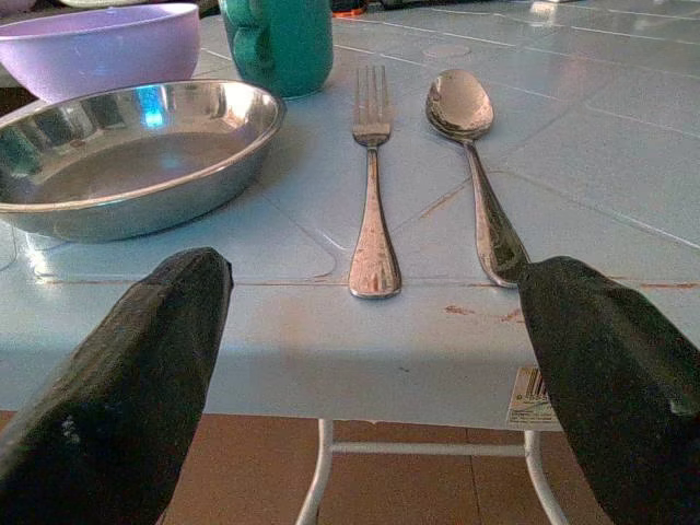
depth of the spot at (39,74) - 10.8 inches.
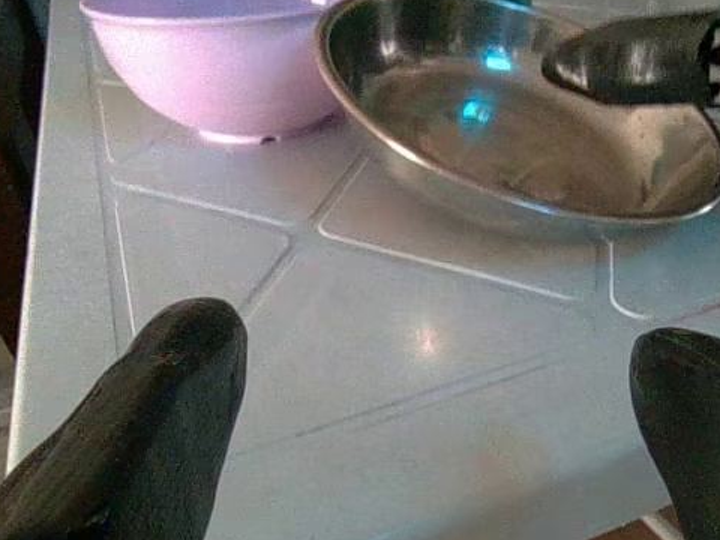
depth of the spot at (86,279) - 8.1 inches.
